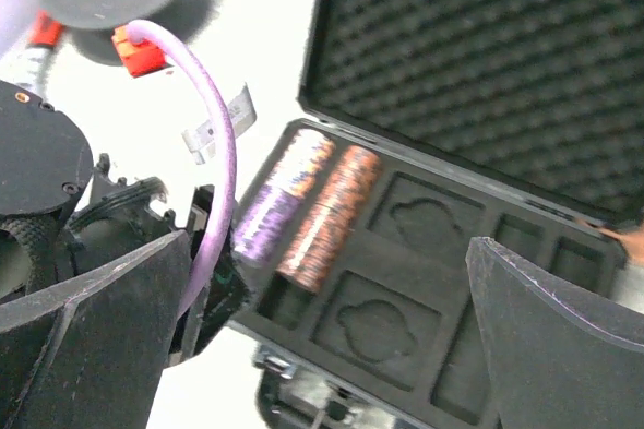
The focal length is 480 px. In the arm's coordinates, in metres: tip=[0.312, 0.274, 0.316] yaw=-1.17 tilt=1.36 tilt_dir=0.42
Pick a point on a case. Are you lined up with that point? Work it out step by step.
Case: at (483, 63)
Where the gripper would land, going straight down: (372, 364)
Error right in the picture: about 0.103 m
Error up in the picture: about 0.225 m
Picture right, in the arm's axes = (cos(yaw), sin(yaw)) = (cos(-1.17), sin(-1.17)) = (0.390, -0.921)
Picture up, in the arm's axes = (-sin(yaw), cos(yaw)) = (0.921, 0.390)
Move = error right * picture right + error up * picture up = 0.103 * (0.390, -0.921) + 0.225 * (0.921, 0.390) = (0.247, -0.007) m
New position = tip + move = (0.312, 0.274) + (0.247, -0.007) = (0.559, 0.267) m
Distance to move = sqrt(0.247^2 + (-0.007)^2) = 0.247 m
Lined up (within 0.02 m)? 0.247 >= 0.02, so no
